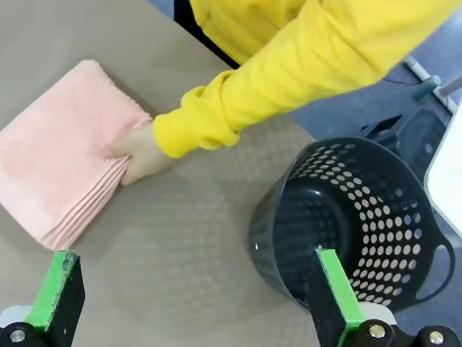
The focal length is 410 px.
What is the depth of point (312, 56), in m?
0.439
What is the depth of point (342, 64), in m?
0.430
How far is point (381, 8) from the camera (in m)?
0.378
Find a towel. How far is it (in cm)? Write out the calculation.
Location: (46, 169)
Edges: (10, 213), (127, 96)
Size in the image = √((127 − 10)² + (213 − 96)²) = 165 px
Actual size ≈ 25.8 cm
Depth = focal length × actual size ÷ size in the image = 410 × 25.8 ÷ 165 = 64.1 cm
